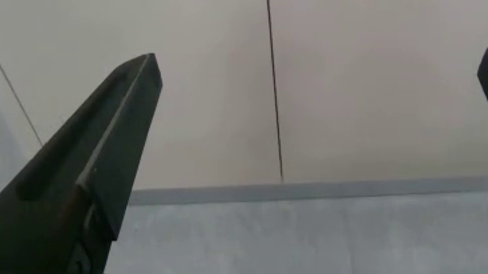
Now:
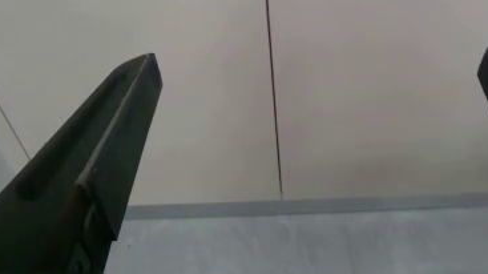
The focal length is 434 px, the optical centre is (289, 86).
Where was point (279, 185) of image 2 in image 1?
[280, 171]
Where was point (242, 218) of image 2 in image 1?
[245, 205]
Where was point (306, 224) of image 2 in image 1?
[307, 209]
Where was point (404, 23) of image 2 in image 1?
[398, 10]
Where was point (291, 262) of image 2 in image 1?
[292, 245]
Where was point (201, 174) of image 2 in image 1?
[205, 159]
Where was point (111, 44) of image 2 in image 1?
[120, 32]
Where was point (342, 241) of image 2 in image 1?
[341, 225]
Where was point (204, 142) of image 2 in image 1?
[208, 128]
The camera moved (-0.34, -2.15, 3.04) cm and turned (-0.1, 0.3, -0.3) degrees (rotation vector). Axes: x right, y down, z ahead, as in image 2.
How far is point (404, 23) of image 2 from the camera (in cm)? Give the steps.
Match in image 1: (398, 10)
Lens distortion: small
Corrected for the turn = (398, 10) rotated by (0.1, -0.3, 0.3) degrees = (396, 10)
Shift in y = 10 - 23 = -13 px
Pixels from centre = 10 - 86 = -76 px
Depth = (focal length * move down - pixels from centre * move ahead) / shift = (434 * (-2.15) - (-76) * 3.04) / (-13) = (-933.1 - (-231.04)) / (-13) = -702.06 / (-13) = 54.0 cm
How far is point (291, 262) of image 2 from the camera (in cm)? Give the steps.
Match in image 1: (292, 245)
Lens distortion: small
Corrected for the turn = (292, 245) rotated by (0.1, -0.3, 0.3) degrees = (289, 244)
Shift in y = 244 - 262 = -18 px
Pixels from centre = 244 - 86 = 158 px
Depth = (focal length * move down - pixels from centre * move ahead) / shift = (434 * (-2.15) - 158 * 3.04) / (-18) = (-933.1 - 480.32) / (-18) = -1413.42 / (-18) = 78.5 cm
